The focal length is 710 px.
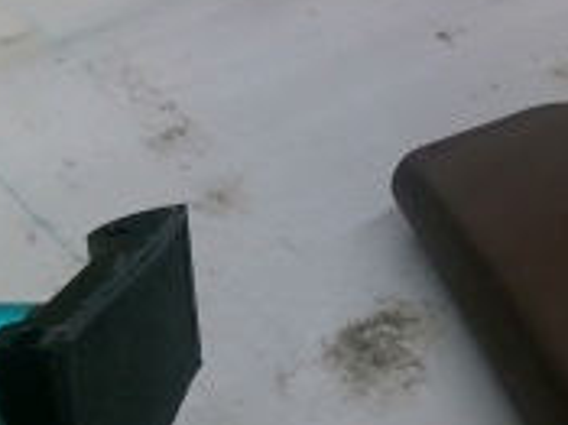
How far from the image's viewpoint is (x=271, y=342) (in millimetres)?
185

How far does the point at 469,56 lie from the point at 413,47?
0.023 metres

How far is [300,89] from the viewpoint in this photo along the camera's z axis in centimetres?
26.9

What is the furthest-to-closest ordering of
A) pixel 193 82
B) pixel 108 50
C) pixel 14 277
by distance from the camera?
pixel 108 50 > pixel 193 82 > pixel 14 277

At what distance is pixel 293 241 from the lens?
0.211 meters

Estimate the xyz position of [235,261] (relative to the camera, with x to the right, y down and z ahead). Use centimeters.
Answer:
(-1.3, 1.4, 20.7)

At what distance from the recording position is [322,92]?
266 millimetres

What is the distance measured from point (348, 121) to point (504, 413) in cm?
12.4

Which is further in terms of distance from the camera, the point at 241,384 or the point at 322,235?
the point at 322,235

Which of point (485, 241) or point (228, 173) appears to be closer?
point (485, 241)

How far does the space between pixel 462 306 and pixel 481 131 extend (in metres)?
0.056

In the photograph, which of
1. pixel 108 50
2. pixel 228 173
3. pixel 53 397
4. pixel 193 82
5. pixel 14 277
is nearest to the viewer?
pixel 53 397

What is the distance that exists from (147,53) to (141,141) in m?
0.057

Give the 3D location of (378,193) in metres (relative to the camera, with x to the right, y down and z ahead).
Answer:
(0.031, -0.006, 0.224)

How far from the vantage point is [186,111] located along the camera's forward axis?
0.864ft

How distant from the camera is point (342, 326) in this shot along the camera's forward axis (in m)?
0.187

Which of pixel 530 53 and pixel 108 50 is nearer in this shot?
pixel 530 53

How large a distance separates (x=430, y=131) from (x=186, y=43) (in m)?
0.111

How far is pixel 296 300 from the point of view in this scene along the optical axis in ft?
0.637

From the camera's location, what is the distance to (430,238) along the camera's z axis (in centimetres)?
18.5

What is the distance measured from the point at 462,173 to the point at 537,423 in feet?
0.231

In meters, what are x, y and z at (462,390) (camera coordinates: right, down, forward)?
(0.044, 0.044, 0.169)

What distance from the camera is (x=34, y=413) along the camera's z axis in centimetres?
7.0
